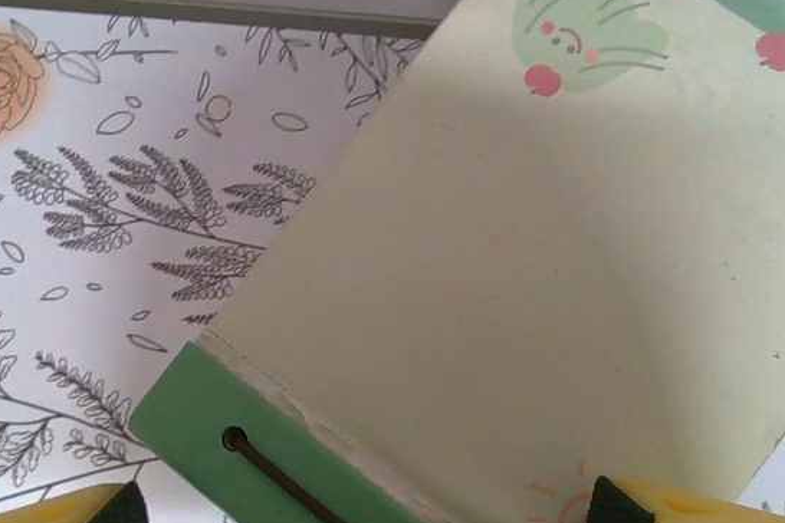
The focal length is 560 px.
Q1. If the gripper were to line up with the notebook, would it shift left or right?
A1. Right.

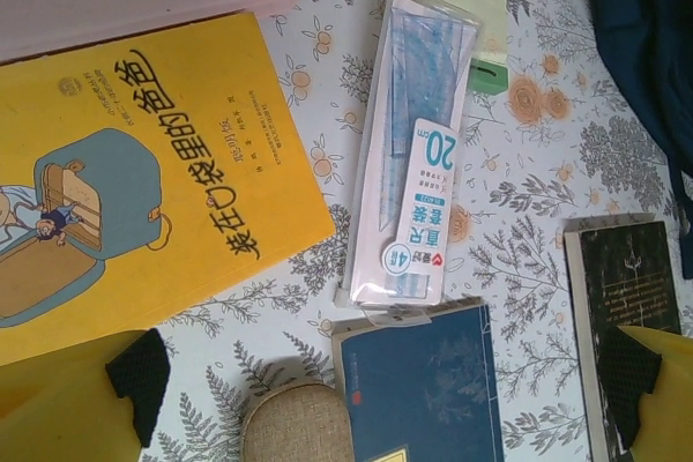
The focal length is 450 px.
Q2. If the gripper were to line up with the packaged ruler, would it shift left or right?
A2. Right.

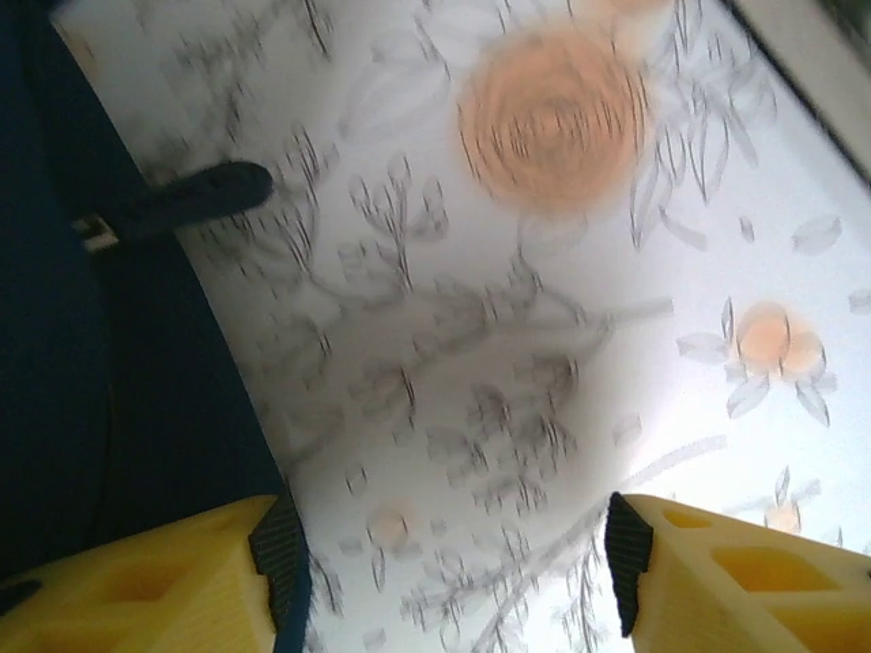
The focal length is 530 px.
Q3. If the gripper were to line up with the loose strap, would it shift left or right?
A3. Left.

